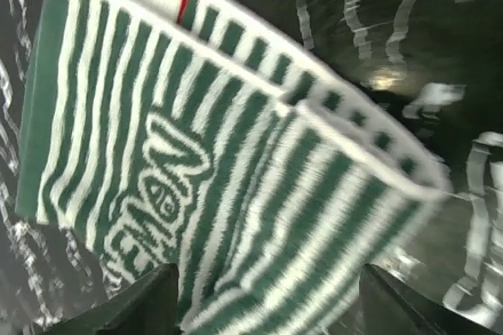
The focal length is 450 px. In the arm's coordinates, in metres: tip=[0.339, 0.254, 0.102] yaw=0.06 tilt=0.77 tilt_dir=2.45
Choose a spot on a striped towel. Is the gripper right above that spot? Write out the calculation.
Striped towel: at (201, 146)
Spot straight below the gripper: (352, 217)
Offset right in the picture: about -0.096 m
Offset up in the picture: about 0.018 m
Picture right, in the arm's axes = (cos(yaw), sin(yaw)) = (cos(0.06), sin(0.06)) = (0.998, 0.060)
Picture up, in the arm's axes = (-sin(yaw), cos(yaw)) = (-0.060, 0.998)
Move = offset right * picture right + offset up * picture up = -0.096 * (0.998, 0.060) + 0.018 * (-0.060, 0.998) = (-0.097, 0.012) m
Target = tip + move = (0.339, 0.254) + (-0.097, 0.012) = (0.242, 0.266) m
Distance to move = sqrt((-0.097)^2 + 0.012^2) = 0.098 m
Lined up (within 0.02 m)? 0.098 >= 0.02, so no
